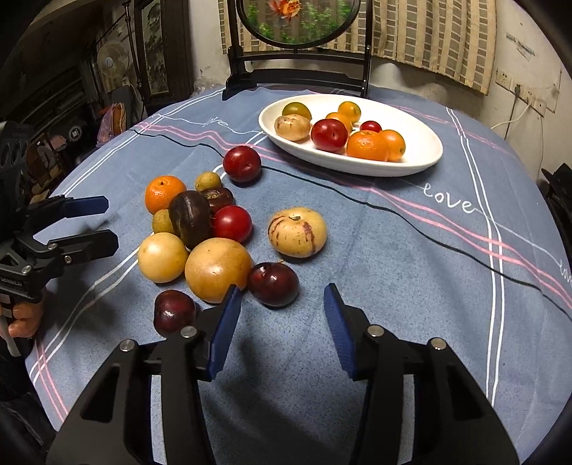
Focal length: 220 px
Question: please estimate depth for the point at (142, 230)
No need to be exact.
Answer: about 19cm

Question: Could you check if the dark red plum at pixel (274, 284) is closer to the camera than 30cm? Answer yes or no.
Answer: yes

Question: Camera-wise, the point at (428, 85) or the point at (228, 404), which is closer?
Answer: the point at (228, 404)

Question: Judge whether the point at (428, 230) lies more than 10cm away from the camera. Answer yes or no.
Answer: yes

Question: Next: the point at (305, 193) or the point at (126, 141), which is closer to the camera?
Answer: the point at (305, 193)

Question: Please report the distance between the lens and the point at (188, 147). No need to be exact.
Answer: about 29cm

